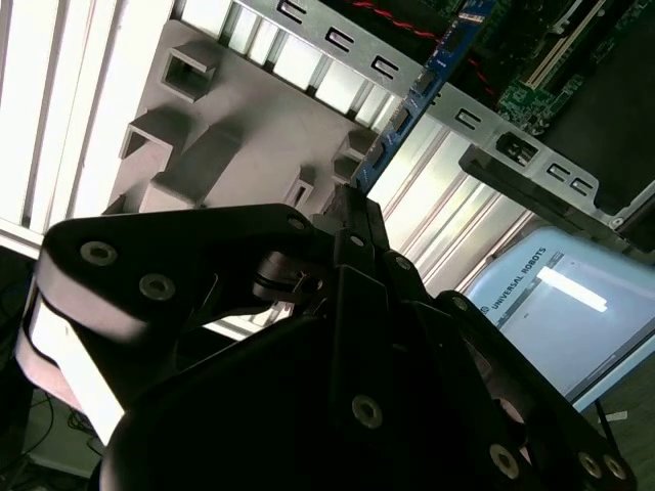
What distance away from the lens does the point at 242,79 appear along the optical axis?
33.2 centimetres

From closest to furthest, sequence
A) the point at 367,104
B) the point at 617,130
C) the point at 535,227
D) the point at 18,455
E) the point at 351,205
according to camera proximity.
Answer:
the point at 351,205
the point at 617,130
the point at 367,104
the point at 535,227
the point at 18,455

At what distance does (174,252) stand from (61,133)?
0.366m

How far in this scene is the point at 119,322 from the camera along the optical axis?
0.221ft

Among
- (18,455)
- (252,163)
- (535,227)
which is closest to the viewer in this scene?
(252,163)

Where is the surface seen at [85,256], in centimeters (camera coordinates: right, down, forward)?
(-4.3, 0.2, 7.2)

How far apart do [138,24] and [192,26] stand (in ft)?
0.141

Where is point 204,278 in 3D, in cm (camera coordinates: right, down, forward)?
(-2.6, 0.8, 8.8)

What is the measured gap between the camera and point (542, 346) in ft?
1.474

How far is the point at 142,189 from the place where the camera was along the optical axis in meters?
0.386

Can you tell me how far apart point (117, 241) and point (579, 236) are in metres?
0.407

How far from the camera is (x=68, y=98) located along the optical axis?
1.141 ft

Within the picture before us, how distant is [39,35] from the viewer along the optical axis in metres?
0.321

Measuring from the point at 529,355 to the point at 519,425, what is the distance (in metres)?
0.410

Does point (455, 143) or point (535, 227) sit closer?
point (455, 143)

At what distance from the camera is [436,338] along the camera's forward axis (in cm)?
9.0

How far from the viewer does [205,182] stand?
10.52 inches

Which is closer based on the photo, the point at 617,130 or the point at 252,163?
the point at 617,130

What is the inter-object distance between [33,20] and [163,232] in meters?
0.348

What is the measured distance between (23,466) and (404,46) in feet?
8.244

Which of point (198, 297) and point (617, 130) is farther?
point (617, 130)

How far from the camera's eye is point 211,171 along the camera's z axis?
0.939ft

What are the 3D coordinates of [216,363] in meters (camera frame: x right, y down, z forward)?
(-0.019, 0.021, 0.069)
